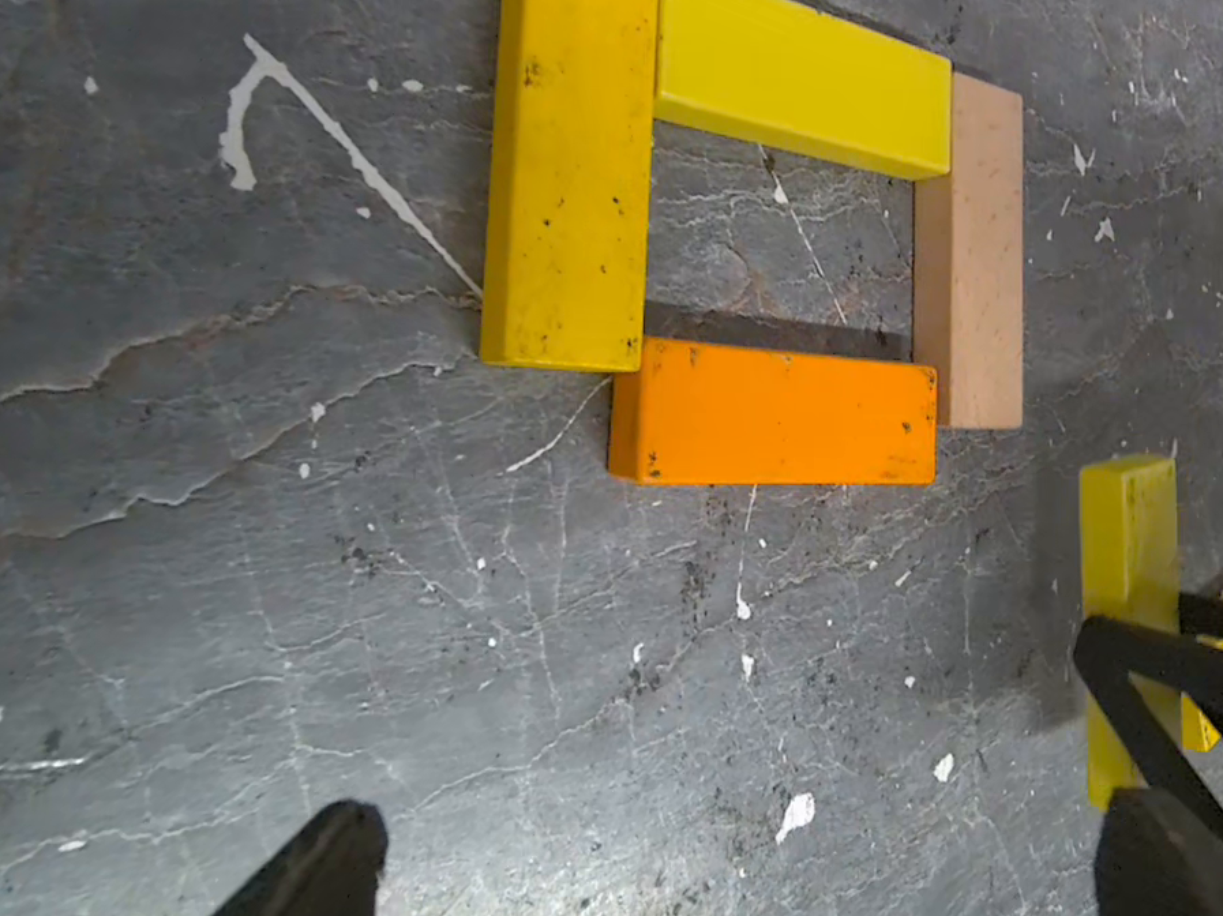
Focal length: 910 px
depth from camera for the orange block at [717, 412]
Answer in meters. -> 0.194
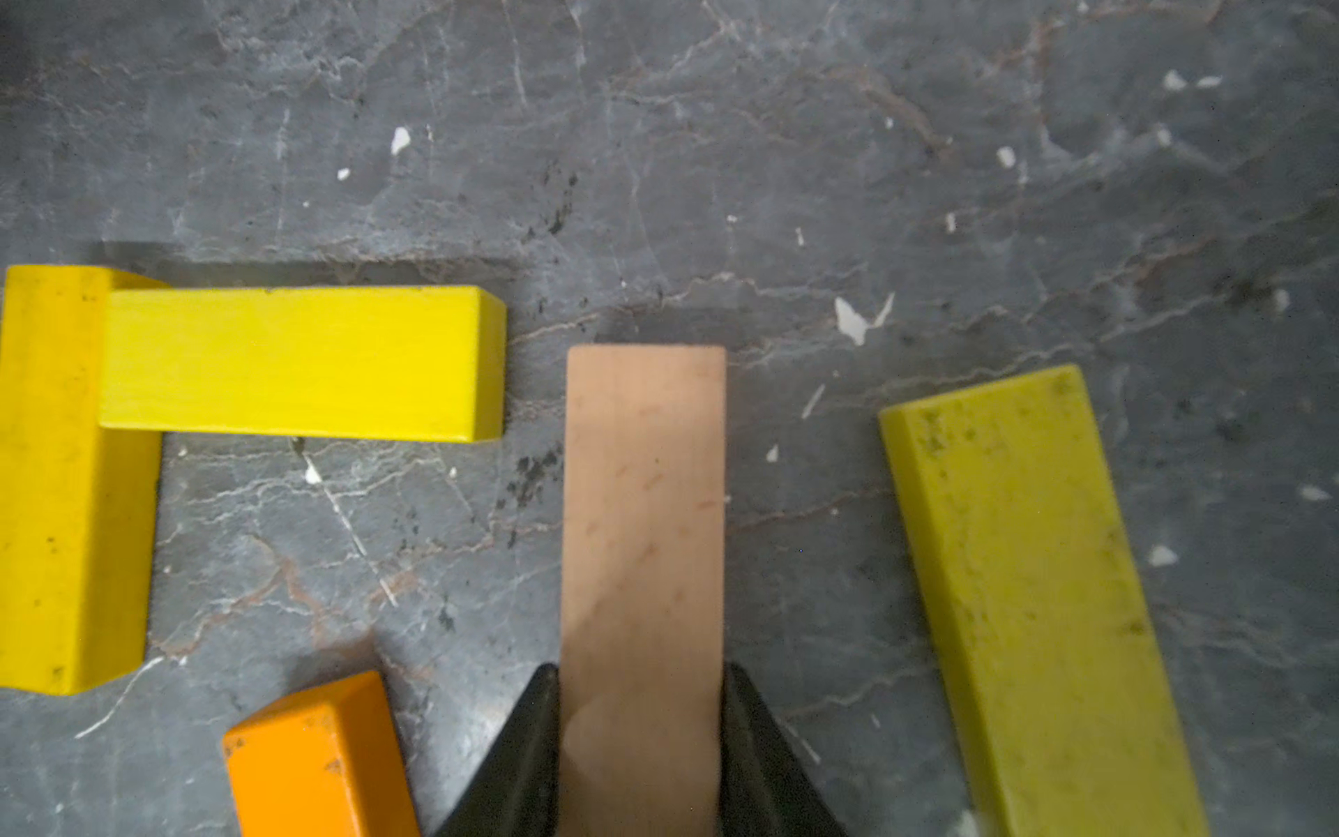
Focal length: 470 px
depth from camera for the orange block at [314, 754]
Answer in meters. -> 0.094
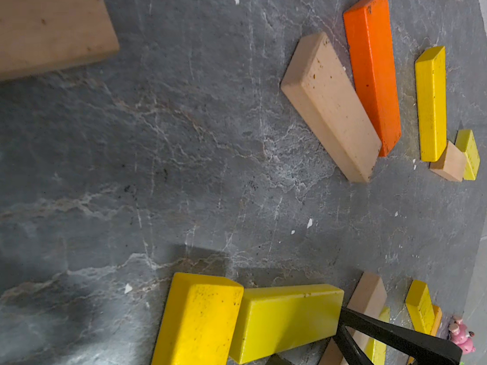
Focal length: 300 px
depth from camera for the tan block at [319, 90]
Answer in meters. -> 0.143
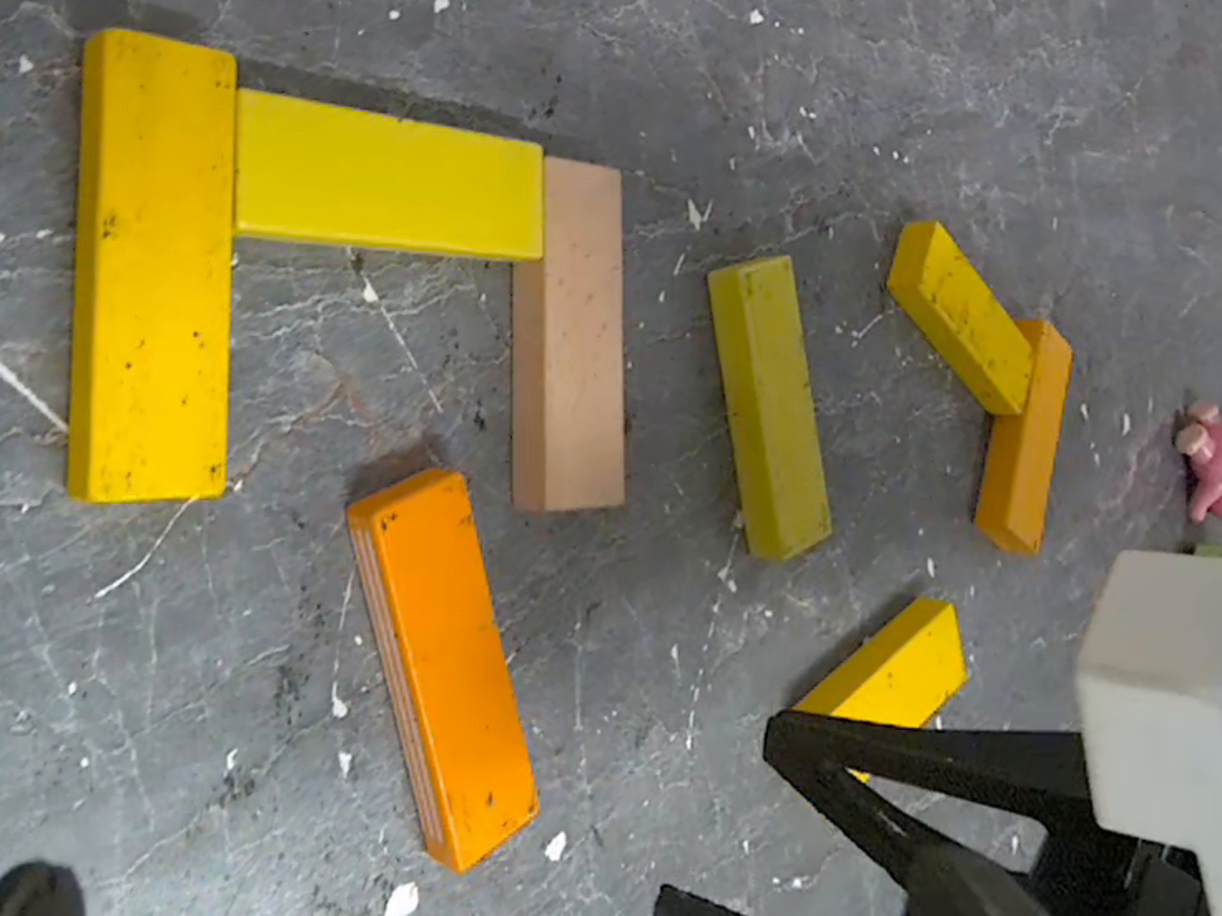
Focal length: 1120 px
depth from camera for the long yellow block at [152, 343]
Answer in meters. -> 0.226
